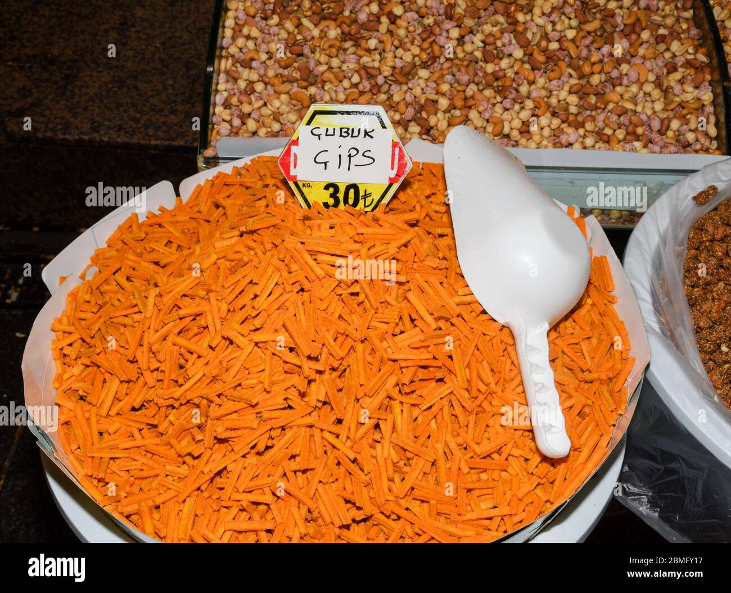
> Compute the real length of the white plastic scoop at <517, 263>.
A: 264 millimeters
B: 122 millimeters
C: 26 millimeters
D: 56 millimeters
A
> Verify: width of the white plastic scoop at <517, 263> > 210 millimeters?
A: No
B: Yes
A
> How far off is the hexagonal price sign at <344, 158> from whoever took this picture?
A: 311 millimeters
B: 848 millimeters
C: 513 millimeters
B
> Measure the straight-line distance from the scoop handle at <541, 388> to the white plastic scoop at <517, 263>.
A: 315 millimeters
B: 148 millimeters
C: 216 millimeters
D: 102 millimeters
D
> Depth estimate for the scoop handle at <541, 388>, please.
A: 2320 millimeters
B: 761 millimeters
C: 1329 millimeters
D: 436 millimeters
B
